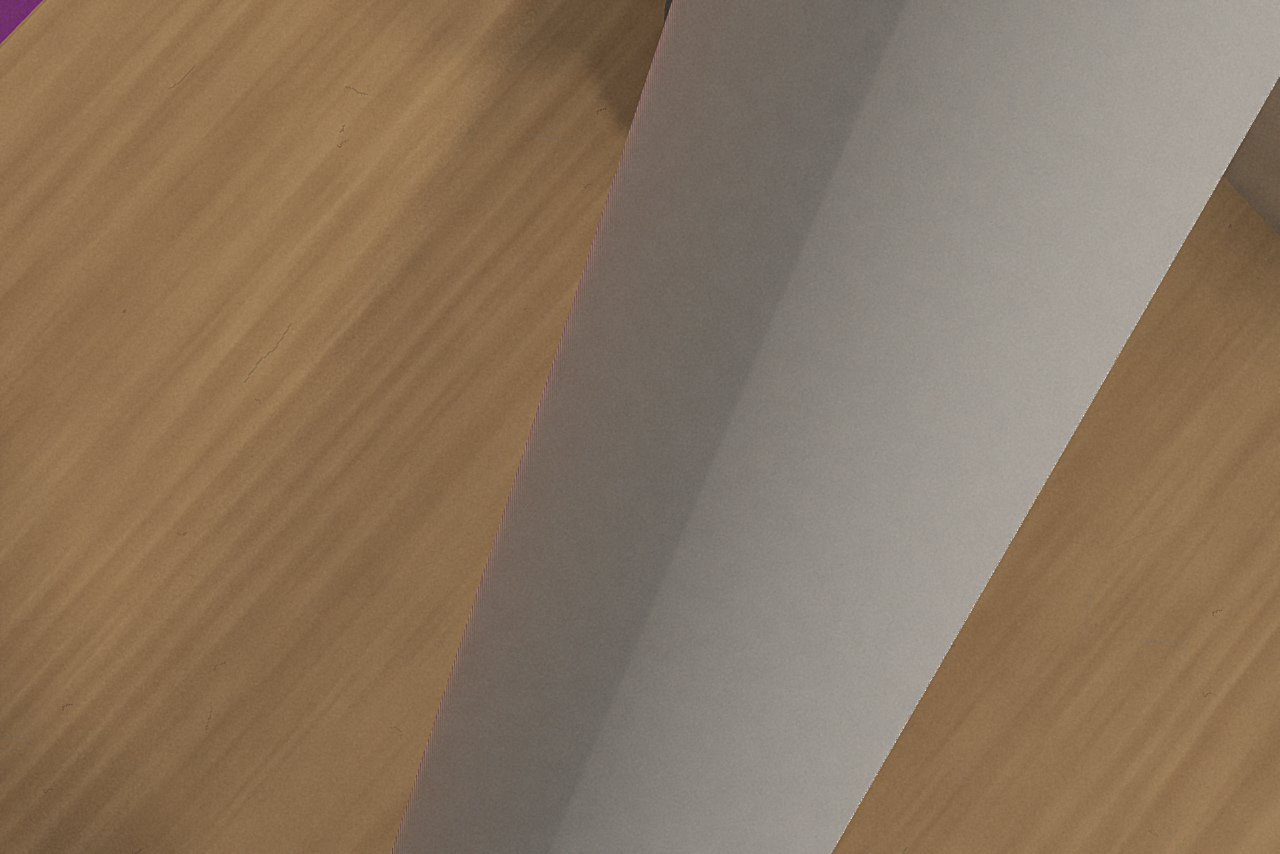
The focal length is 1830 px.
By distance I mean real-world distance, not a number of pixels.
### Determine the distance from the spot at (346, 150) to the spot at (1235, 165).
24.7 centimeters

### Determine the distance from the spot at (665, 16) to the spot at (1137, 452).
17.4 centimeters

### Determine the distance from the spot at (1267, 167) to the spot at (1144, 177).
34.6 centimeters

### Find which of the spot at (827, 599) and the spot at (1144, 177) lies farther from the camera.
The spot at (827, 599)

